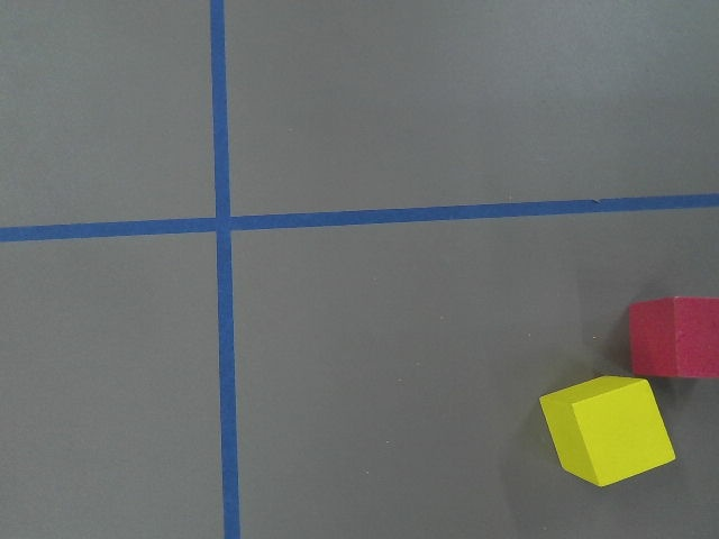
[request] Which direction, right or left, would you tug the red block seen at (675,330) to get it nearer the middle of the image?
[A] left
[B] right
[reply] A
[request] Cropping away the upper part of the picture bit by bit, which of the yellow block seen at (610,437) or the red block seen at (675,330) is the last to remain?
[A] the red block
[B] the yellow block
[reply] B
